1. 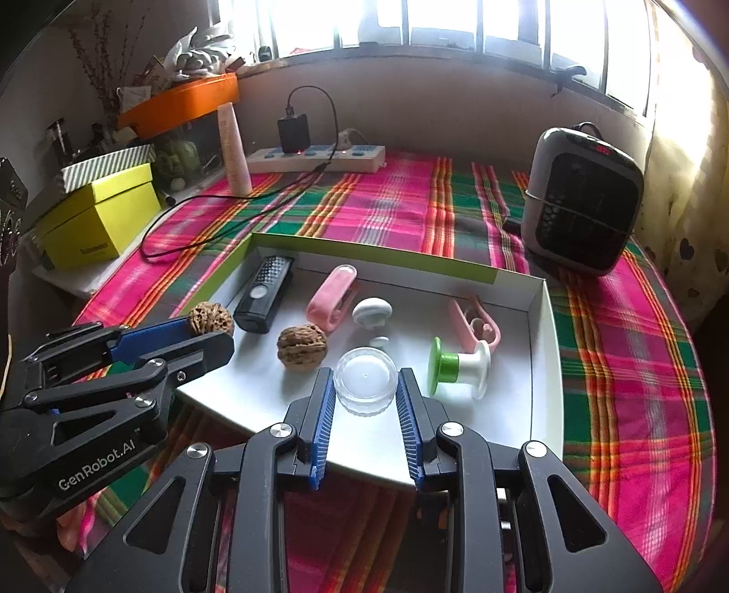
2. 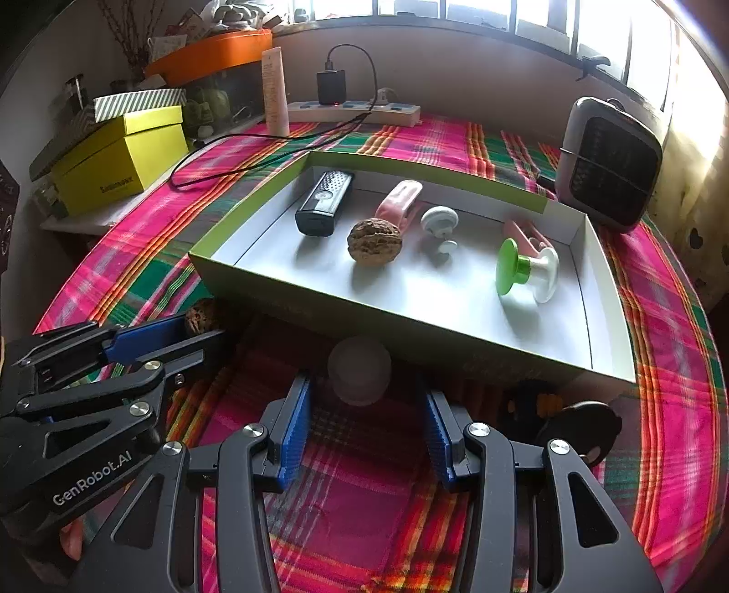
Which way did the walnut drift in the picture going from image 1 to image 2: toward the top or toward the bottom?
toward the top
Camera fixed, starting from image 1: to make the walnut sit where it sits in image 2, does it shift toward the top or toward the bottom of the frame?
toward the top
